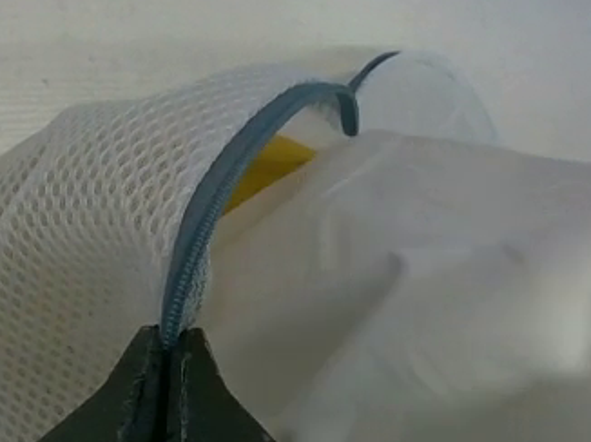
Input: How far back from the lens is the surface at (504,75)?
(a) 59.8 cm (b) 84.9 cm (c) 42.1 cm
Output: (c) 42.1 cm
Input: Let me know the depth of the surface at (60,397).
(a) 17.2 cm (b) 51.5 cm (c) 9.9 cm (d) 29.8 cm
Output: (a) 17.2 cm
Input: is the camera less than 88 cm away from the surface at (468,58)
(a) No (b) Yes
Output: (b) Yes
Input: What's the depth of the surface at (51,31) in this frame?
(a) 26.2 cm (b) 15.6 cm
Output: (a) 26.2 cm
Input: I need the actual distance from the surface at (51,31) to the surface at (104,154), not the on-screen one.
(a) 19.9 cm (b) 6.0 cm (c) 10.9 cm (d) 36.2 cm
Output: (c) 10.9 cm
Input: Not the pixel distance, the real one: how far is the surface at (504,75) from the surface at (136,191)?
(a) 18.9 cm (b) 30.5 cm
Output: (b) 30.5 cm
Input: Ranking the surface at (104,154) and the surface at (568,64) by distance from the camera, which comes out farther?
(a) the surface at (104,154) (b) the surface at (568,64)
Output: (b) the surface at (568,64)
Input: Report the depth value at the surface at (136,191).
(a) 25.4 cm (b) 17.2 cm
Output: (b) 17.2 cm
